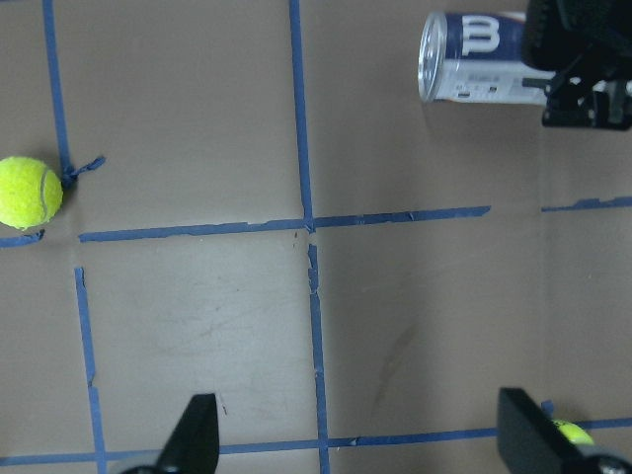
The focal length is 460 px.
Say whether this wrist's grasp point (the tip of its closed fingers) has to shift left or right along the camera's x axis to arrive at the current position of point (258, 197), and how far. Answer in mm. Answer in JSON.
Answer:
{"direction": "left", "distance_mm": 75}

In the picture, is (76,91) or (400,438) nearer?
(76,91)

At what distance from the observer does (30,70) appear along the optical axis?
1.467 ft

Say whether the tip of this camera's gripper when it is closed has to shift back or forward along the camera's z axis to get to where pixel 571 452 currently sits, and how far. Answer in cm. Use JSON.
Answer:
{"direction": "back", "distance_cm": 5.0}

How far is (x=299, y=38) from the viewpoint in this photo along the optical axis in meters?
0.446

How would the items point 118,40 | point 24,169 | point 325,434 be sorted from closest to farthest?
point 24,169, point 118,40, point 325,434

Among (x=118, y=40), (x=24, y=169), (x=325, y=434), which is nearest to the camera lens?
(x=24, y=169)

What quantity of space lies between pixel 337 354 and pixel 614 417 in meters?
0.310

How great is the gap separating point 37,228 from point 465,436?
0.500 m

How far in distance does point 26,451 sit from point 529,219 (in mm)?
591

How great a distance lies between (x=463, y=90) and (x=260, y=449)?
1.364ft

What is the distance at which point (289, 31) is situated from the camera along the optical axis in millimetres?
445

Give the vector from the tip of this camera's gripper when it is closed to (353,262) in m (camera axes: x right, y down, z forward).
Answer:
(0.022, -0.032, 0.311)

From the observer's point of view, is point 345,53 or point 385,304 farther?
point 385,304

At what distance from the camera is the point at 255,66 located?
17.66 inches

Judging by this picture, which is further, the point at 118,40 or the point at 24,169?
the point at 118,40

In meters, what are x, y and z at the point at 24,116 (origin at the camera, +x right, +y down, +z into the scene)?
(-0.294, -0.119, 0.452)

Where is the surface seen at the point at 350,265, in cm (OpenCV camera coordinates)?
(3.1, 3.0, 47.2)

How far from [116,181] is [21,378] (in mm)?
237

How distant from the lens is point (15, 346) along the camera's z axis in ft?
1.572

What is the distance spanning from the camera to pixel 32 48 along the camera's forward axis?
44.5 centimetres

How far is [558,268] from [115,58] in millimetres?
494

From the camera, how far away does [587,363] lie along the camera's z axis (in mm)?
485

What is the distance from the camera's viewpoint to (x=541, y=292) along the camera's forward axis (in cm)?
47.6

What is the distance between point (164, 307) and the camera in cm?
47.6

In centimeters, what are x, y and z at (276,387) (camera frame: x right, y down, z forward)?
(-4.6, 16.1, 48.6)

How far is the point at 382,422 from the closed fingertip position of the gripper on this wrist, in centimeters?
36.5
